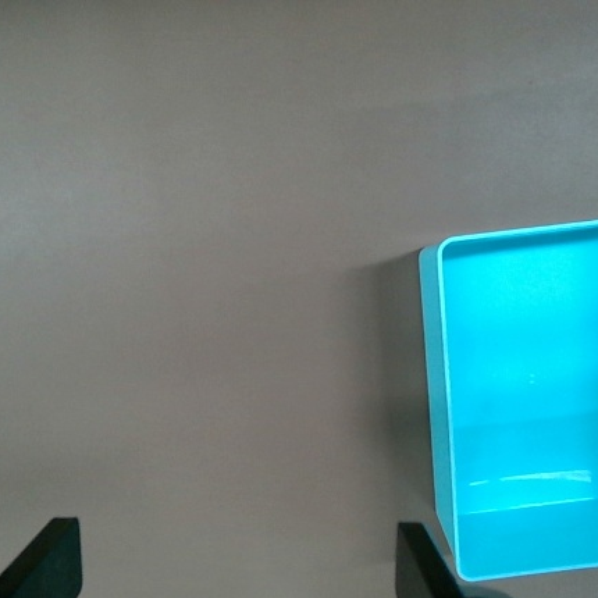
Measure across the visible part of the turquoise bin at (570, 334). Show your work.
Physical size ≈ 33.3 cm
Edge pixels: (568, 224), (591, 566)
Apparent size = √((591 − 568)² + (566 − 224)²) = 343 px
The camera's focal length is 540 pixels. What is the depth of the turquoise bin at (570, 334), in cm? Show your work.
Depth = focal length × physical size ÷ apparent size = 540 × 33.3 ÷ 343 = 52.4 cm
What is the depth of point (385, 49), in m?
0.515
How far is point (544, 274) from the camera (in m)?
0.555
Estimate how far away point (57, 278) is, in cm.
55.2
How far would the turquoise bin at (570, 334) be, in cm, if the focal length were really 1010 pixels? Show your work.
Depth = focal length × physical size ÷ apparent size = 1010 × 33.3 ÷ 343 = 98.1 cm
